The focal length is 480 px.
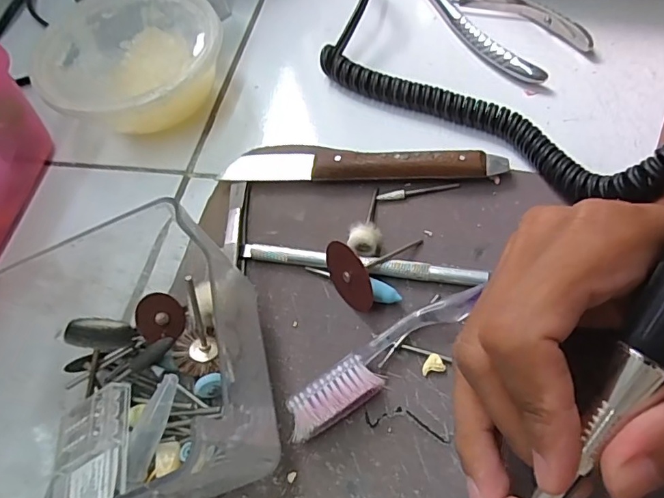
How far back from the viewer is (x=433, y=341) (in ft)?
0.698

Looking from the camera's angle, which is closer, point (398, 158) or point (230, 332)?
point (230, 332)

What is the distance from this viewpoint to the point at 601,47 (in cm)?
28.5

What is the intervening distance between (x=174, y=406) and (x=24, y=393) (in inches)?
2.25

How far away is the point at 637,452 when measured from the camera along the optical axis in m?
0.113

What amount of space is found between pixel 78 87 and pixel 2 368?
0.152 metres

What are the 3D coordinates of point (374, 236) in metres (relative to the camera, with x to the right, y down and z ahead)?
(0.021, -0.006, 0.233)

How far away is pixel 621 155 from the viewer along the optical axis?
246 millimetres

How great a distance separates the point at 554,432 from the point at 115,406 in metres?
0.162

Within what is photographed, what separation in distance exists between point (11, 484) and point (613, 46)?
36.9 cm

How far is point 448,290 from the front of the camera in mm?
223

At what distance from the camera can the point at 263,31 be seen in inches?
13.33

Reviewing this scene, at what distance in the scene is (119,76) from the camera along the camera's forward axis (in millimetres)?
281

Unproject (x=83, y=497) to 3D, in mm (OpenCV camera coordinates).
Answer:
(-87, 89, 186)

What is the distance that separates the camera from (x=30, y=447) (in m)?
0.196

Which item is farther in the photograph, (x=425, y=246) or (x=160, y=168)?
(x=160, y=168)

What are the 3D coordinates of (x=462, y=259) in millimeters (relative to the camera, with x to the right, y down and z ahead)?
(65, 5, 230)

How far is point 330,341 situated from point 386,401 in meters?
0.037

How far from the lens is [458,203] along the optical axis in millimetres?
247

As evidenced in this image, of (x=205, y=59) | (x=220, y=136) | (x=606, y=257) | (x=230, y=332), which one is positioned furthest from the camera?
(x=220, y=136)

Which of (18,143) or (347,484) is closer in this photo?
(347,484)

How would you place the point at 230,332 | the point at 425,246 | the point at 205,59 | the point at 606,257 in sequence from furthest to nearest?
the point at 205,59 > the point at 425,246 > the point at 230,332 > the point at 606,257

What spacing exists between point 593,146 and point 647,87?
5.9cm
